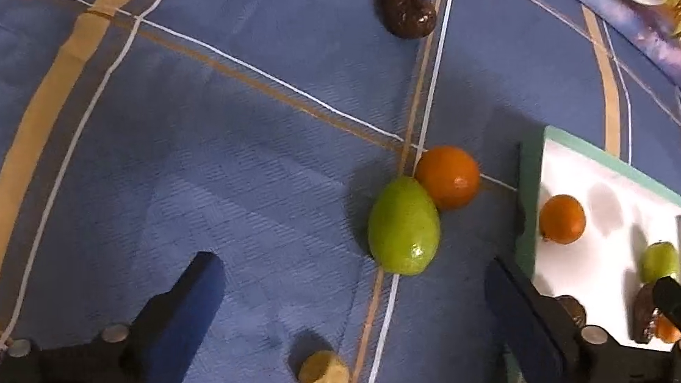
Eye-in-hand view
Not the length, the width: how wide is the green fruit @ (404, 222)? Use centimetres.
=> I'd put it at 4 cm.
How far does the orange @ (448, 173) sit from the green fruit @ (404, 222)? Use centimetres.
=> I get 4 cm.
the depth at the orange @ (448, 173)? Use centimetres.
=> Its depth is about 19 cm.
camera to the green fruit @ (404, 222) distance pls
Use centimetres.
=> Estimated at 18 cm.
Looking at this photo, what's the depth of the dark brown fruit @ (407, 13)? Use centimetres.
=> About 24 cm from the camera.
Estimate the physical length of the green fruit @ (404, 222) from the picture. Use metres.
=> Looks like 0.05 m.
